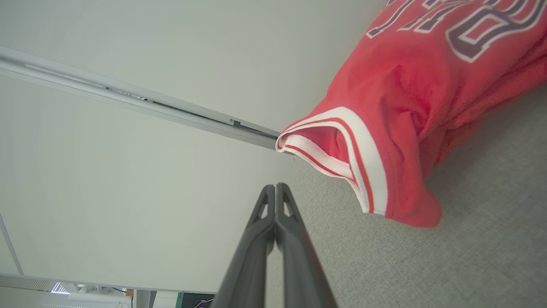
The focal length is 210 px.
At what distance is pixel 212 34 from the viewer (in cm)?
56.9

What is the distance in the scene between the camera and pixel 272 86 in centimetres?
65.7

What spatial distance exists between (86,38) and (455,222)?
2.731 ft

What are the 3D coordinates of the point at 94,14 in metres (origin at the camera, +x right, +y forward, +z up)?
(-0.455, 0.514, 0.396)

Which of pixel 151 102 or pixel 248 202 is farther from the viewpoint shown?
pixel 248 202

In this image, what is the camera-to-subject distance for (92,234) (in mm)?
894

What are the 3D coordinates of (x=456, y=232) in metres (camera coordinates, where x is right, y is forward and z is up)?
(0.130, 0.145, -0.044)

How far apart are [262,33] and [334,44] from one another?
21.0 centimetres

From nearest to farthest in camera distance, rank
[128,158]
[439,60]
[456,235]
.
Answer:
[439,60], [456,235], [128,158]

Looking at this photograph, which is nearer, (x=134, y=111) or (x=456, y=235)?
(x=456, y=235)

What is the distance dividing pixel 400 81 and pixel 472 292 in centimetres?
14.3

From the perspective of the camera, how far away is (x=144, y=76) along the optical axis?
0.61 m

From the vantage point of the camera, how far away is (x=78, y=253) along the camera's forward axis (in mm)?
945

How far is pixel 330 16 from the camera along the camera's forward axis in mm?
569

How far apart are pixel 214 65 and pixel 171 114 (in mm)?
210

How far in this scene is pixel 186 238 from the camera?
0.96 m

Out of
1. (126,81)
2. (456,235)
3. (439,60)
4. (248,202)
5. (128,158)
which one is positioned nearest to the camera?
(439,60)

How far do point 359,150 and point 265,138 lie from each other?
627 mm

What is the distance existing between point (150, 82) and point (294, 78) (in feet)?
1.42

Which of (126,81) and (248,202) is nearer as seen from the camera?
(126,81)

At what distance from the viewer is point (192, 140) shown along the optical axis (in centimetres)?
72.0

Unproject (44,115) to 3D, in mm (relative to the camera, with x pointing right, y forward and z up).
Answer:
(-709, 626, 168)

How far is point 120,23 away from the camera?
1.746ft
